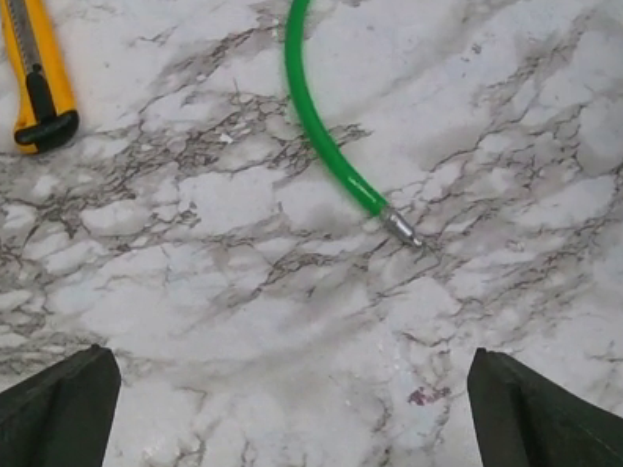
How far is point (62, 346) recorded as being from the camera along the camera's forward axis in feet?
1.115

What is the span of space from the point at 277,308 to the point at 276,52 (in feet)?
0.579

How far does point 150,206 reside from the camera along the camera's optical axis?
0.375 m

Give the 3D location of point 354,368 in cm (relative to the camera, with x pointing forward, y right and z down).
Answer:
(34.6, 2.5, 7.7)

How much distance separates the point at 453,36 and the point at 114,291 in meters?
0.284

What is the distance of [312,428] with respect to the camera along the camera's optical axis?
0.332 meters

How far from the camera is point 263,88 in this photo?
16.18 inches

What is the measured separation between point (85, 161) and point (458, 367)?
256 millimetres

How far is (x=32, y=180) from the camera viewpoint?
37.6 centimetres

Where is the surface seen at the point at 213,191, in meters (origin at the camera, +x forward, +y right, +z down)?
(0.381, -0.060, -0.025)

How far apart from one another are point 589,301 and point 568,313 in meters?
0.016

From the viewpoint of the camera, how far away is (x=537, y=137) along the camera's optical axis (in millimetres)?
412

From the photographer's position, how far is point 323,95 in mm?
412

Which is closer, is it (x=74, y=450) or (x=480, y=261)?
(x=74, y=450)

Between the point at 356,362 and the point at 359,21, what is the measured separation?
0.237 meters

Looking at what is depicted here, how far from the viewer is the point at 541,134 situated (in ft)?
1.356

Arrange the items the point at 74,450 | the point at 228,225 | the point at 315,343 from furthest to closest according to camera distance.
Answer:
the point at 228,225, the point at 315,343, the point at 74,450

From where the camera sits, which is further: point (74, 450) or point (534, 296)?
point (534, 296)

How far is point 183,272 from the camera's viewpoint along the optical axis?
0.361 metres

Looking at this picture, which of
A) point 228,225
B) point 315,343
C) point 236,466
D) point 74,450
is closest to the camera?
point 74,450

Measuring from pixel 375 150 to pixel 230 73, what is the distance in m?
0.108

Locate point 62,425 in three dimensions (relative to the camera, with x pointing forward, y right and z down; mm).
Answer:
(115, -47, 36)

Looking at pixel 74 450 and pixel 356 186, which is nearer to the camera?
pixel 74 450
